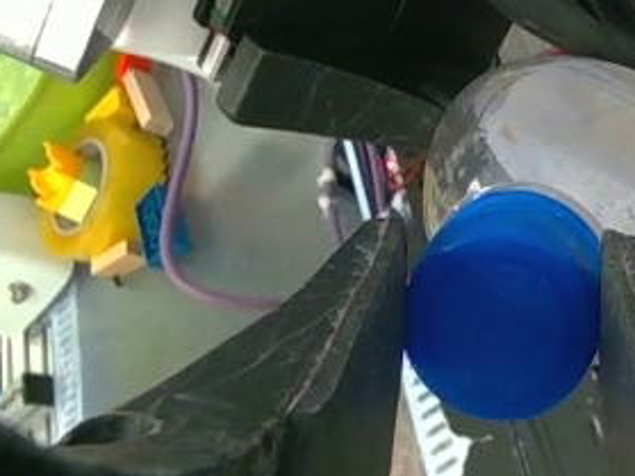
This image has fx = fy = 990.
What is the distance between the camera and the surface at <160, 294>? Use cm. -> 83.9
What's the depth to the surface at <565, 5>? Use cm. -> 23.7
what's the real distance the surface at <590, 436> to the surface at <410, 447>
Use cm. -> 12.7
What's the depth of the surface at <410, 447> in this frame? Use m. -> 0.601
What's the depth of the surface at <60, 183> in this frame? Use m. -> 0.868
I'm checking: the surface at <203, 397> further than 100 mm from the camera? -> No.
